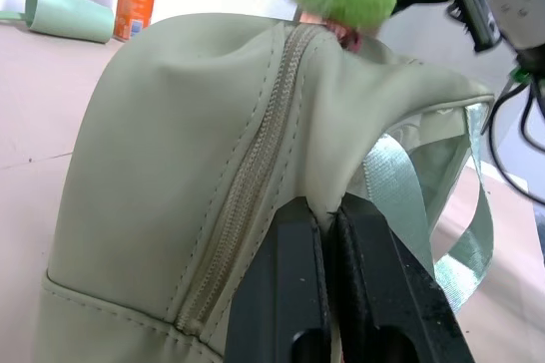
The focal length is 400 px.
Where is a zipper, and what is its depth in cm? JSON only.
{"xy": [251, 181], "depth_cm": 10.1}
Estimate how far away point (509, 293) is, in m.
0.346
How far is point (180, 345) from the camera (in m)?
0.104
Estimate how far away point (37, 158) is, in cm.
28.6
